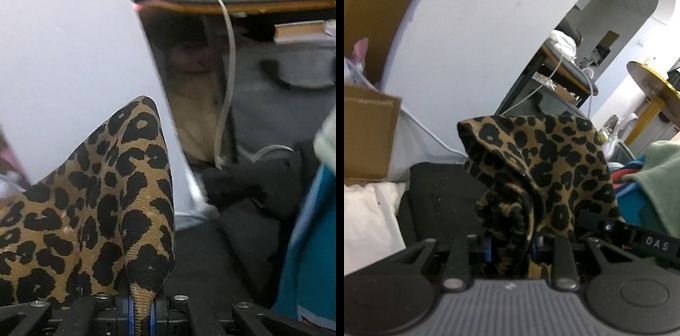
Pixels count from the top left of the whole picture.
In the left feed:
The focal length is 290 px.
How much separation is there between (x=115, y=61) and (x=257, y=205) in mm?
273

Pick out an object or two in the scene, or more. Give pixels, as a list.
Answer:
- leopard-print garment (101, 218)

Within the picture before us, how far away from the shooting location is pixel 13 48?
0.314m

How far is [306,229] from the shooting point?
6.60 inches

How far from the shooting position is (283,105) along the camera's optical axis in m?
0.530

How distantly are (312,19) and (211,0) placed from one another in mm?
248

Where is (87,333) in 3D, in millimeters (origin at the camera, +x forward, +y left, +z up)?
(61, 19, -39)

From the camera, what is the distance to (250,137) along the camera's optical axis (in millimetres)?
575

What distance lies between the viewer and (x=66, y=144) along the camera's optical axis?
1.273 feet

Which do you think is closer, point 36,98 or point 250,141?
point 36,98

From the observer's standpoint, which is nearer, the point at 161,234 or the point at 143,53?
the point at 161,234

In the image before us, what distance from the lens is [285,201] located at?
0.398 metres

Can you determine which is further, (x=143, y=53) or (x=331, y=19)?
(x=331, y=19)

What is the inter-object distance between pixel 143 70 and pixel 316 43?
0.363m

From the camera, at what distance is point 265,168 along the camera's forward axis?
1.344 ft

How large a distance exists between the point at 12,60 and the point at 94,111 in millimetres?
130

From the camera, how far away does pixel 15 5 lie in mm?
290

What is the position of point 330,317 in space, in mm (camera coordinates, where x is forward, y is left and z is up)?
(141, -100, -83)
